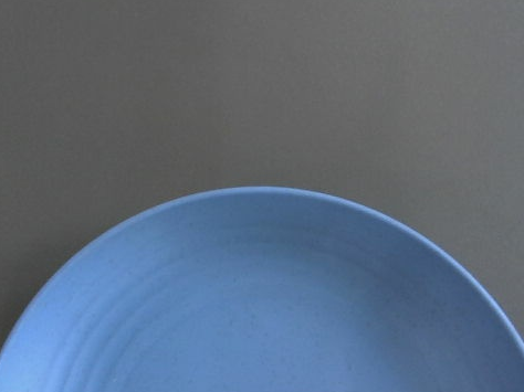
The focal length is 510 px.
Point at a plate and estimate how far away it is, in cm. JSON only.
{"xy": [230, 302], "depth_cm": 22.5}
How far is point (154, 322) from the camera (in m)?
0.223
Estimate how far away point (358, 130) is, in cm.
23.6
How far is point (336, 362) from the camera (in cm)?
22.0
